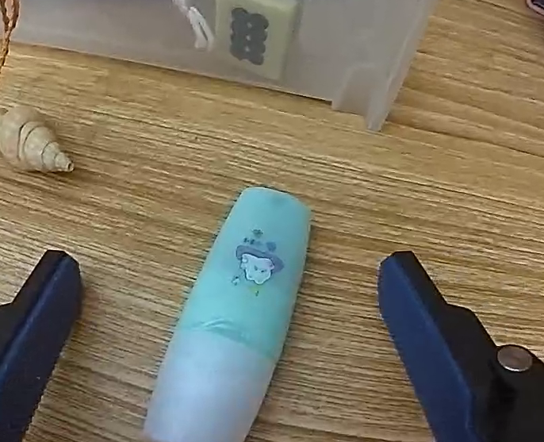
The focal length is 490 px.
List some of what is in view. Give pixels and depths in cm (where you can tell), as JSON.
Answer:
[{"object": "clear bin", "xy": [402, 6]}, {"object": "teal tube", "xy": [233, 328], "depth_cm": 10.8}, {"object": "shell", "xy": [31, 143], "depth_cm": 12.6}, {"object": "table", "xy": [513, 181], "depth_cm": 16.0}]

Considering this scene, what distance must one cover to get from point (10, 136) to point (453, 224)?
0.138 metres

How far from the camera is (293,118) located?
0.525 feet

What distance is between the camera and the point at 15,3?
10.1 cm

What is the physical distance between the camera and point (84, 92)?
0.504 feet

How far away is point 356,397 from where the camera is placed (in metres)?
0.119

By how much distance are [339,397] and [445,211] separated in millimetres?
68

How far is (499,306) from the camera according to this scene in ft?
0.446

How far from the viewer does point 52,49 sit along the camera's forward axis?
161mm

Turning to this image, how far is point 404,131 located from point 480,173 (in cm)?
3.1

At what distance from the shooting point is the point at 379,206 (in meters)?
0.148

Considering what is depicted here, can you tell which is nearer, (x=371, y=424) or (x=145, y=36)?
(x=371, y=424)

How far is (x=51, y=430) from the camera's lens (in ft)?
0.337

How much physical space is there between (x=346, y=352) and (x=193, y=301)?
1.65 inches

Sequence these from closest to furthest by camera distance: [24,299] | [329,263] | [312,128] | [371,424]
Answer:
[24,299] → [371,424] → [329,263] → [312,128]

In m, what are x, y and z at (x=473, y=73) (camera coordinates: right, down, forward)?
(0.085, -0.058, 0.186)

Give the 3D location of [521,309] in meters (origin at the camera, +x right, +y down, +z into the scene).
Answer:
(0.076, 0.030, 0.136)
